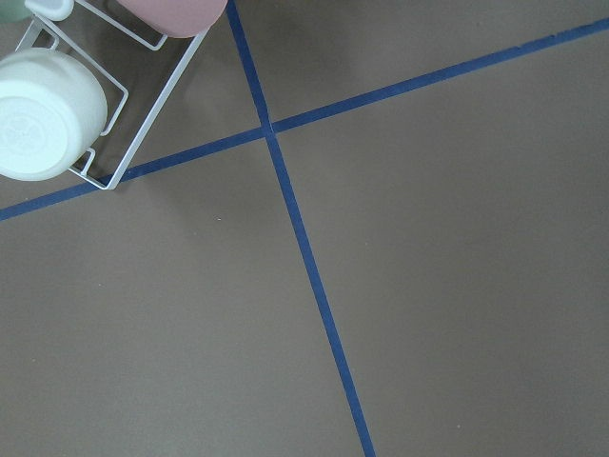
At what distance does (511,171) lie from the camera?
0.399 meters

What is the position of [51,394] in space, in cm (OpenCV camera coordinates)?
(-23.9, 15.4, 41.7)

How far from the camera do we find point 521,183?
400mm

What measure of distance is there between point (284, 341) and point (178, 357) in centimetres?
10.1

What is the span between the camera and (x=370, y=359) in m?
0.414

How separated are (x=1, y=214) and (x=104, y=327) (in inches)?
5.48

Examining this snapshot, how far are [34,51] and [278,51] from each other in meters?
0.192

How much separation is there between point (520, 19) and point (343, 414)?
392mm

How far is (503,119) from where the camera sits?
39.6cm

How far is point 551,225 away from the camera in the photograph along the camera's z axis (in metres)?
0.403

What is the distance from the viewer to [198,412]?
0.418m

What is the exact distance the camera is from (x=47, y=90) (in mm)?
240

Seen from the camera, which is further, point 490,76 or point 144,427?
point 144,427

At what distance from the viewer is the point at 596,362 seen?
41.3 centimetres

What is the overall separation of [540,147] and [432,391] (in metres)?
0.245

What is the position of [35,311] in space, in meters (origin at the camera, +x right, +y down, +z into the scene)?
(-0.250, 0.075, 0.410)

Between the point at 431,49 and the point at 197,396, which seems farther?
the point at 197,396

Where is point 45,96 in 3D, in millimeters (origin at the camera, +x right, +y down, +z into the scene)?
(-141, -73, 239)

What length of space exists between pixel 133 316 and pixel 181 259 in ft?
0.230

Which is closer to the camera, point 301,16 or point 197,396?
point 301,16

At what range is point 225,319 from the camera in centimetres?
41.1
